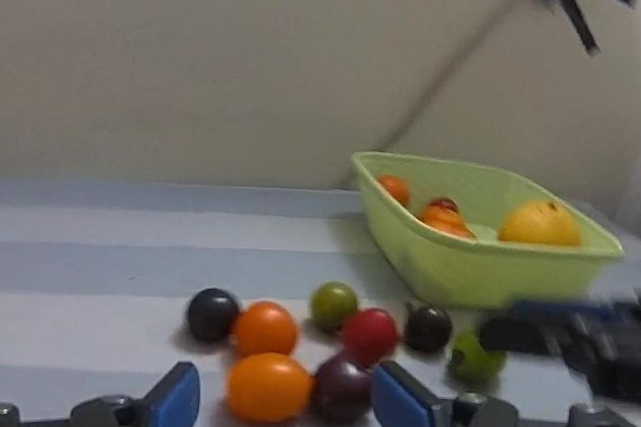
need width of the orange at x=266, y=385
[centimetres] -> 3.4
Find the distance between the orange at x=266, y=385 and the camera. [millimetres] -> 201
